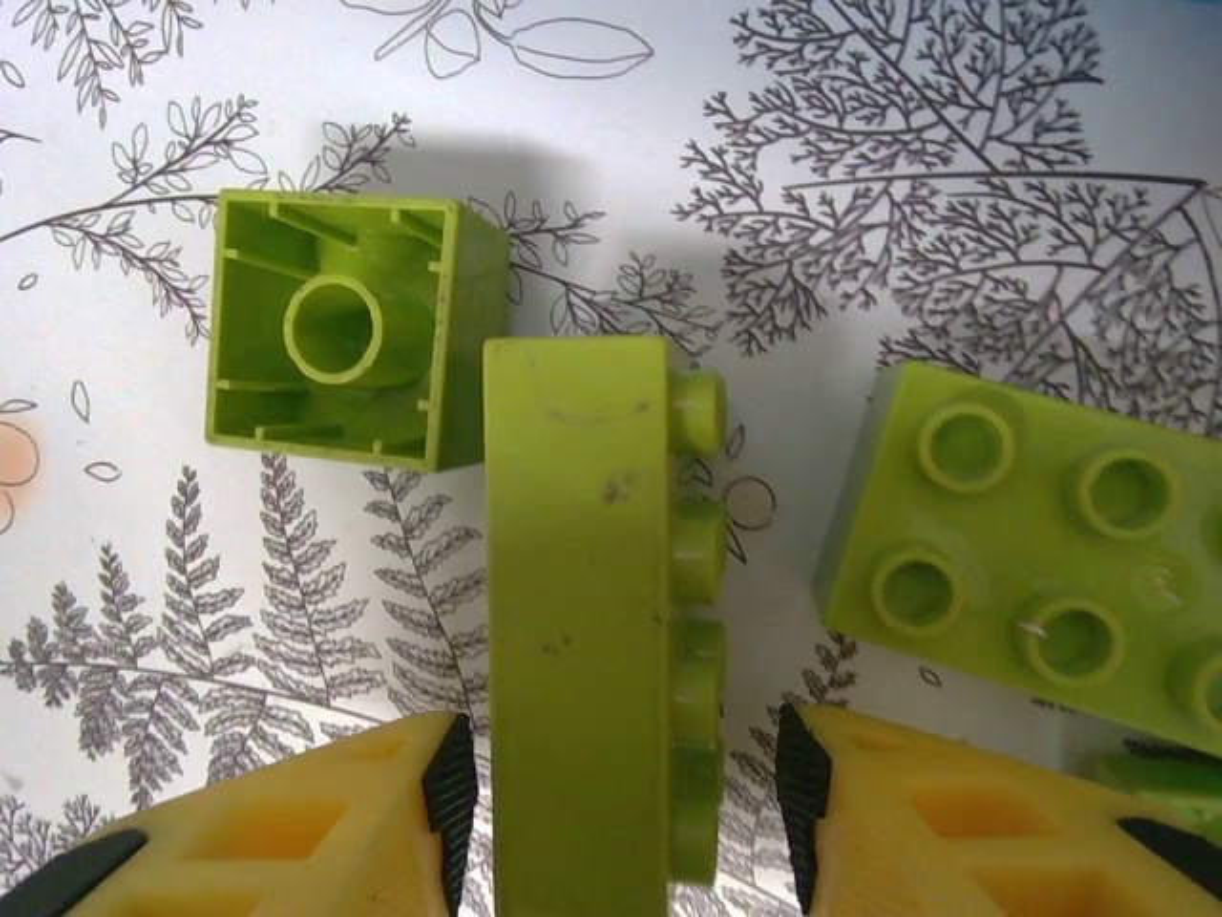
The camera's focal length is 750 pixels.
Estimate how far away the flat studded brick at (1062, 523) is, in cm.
8.1
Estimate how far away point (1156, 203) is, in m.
0.091
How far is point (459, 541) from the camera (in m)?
0.112
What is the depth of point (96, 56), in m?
0.119
